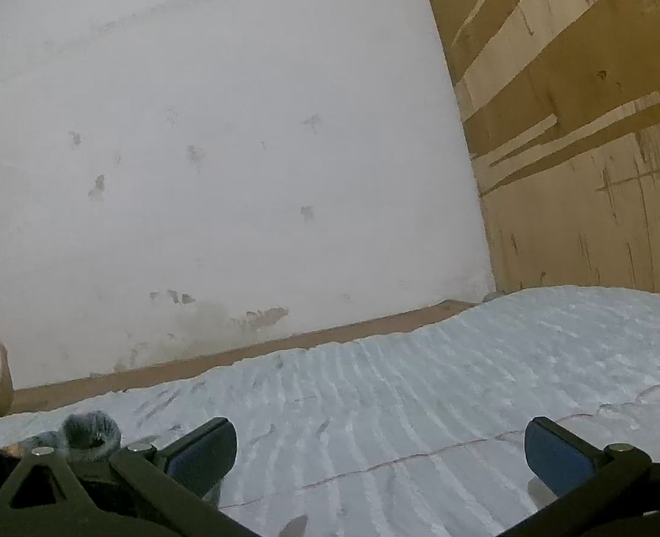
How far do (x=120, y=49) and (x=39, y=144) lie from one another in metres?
0.503

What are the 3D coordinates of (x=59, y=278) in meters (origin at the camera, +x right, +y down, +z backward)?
(-1.056, 0.011, -1.509)

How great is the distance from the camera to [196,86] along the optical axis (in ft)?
5.061

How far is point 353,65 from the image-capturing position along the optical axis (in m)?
1.546

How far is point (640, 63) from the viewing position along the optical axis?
0.575 meters

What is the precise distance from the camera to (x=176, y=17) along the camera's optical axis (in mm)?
1557

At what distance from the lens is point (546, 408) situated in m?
0.246

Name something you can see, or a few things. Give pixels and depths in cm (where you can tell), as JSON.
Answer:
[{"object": "pants", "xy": [89, 430]}, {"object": "stained white wall", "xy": [226, 171], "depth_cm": 152.9}, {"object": "quilt", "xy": [495, 368], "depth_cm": 39.1}]

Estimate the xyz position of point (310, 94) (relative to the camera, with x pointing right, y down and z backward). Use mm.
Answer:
(-84, -633, -1541)

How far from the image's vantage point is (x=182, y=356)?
59.19 inches

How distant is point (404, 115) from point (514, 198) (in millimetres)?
538

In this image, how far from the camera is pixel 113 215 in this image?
4.983 ft

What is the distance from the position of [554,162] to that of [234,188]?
1.036 metres

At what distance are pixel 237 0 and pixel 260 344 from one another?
1.352m

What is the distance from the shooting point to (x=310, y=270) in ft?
4.974
